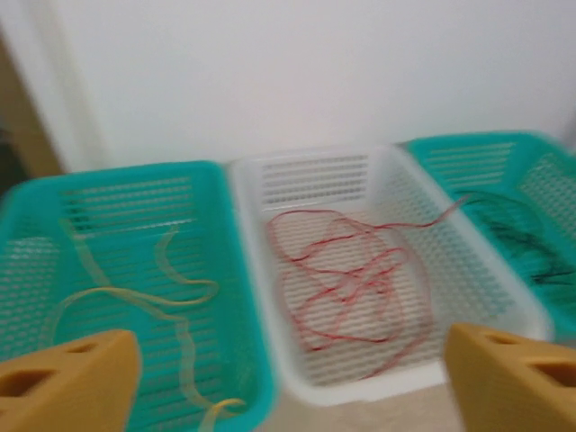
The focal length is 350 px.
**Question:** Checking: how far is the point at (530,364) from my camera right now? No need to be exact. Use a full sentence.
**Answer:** The image puts the point at (530,364) at a depth of 7 cm.

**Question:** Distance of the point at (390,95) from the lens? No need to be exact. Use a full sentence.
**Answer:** The range from the camera to the point at (390,95) is 57 cm.

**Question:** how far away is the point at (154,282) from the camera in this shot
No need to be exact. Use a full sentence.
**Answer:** The point at (154,282) lies at roughly 46 cm from the camera.

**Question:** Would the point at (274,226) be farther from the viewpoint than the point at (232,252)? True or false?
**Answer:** true

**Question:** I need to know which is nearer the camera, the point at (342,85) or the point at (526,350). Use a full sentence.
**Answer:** Between the point at (342,85) and the point at (526,350), the lens is nearest to the point at (526,350).

